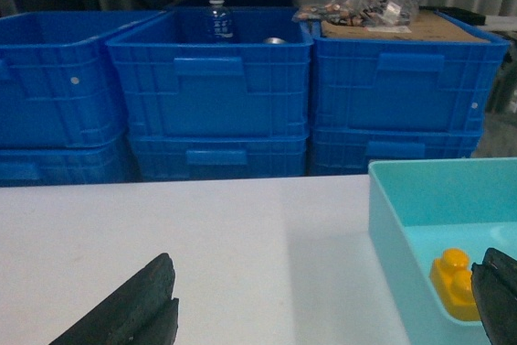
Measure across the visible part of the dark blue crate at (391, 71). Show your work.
True span ≈ 30.3 cm
Edges: (313, 70), (494, 74)
Span in the image = √((494 − 313)² + (74 − 70)²) = 181 px
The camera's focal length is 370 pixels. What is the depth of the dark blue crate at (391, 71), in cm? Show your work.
Distance = focal length × true span ÷ span in the image = 370 × 30.3 ÷ 181 = 61.9 cm
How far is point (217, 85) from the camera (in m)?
0.578
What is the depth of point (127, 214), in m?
0.524
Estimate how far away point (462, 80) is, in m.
0.619
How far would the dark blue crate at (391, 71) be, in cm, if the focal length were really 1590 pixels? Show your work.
Distance = focal length × true span ÷ span in the image = 1590 × 30.3 ÷ 181 = 266.2 cm
